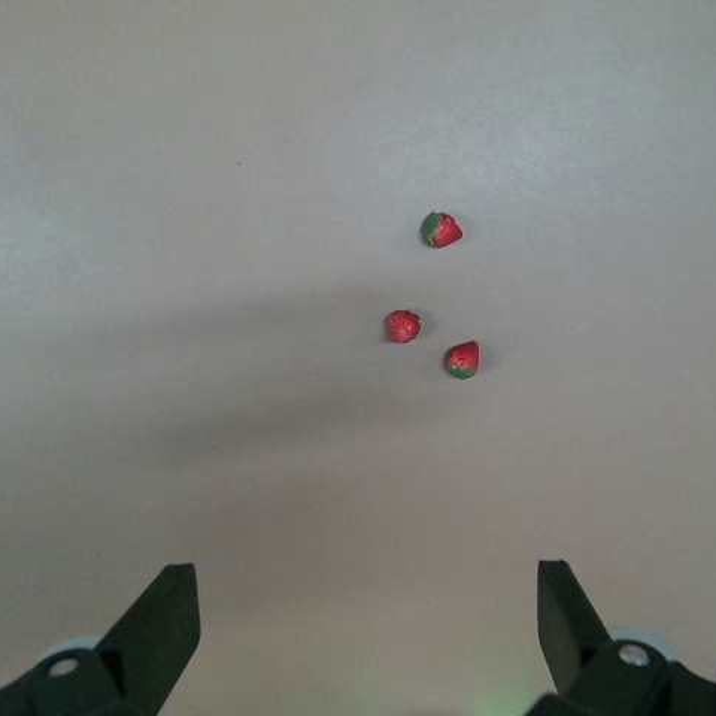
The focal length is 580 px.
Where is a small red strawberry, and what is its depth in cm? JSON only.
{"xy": [440, 230], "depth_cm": 53.5}
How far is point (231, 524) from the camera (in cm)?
62.9
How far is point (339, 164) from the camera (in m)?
0.536
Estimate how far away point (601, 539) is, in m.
0.629
